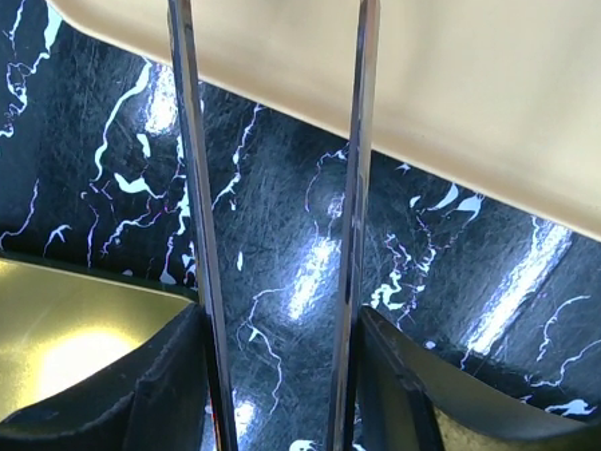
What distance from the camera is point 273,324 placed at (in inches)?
10.33

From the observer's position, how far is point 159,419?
0.088 metres

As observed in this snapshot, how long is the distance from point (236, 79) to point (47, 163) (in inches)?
3.99

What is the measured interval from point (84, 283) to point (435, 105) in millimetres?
187

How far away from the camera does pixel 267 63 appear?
0.703 feet

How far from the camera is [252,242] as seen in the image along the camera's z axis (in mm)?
247

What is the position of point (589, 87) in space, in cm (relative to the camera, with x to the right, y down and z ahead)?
(11.2, -5.3, 20.7)

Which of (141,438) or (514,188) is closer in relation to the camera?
(141,438)

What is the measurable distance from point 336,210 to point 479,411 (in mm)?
168

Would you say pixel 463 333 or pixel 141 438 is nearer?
pixel 141 438

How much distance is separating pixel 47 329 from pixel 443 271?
8.17 inches

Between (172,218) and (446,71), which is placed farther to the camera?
(172,218)

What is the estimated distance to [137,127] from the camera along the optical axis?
232 mm

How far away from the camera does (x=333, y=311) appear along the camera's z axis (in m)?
0.256

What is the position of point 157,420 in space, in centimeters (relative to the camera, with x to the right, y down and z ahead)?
(-2.4, 3.3, 8.7)

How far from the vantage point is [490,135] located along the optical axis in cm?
21.7

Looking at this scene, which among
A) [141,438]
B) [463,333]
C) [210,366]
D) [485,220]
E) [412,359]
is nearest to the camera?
[141,438]

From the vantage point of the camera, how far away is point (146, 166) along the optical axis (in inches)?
9.38

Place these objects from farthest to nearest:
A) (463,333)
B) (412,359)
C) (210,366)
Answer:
1. (463,333)
2. (210,366)
3. (412,359)

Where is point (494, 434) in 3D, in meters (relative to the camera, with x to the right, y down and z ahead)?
(0.021, 0.023, 0.056)

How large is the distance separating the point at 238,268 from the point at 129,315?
6.5 centimetres

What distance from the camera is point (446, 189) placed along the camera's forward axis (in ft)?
0.753

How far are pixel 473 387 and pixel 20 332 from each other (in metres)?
0.264
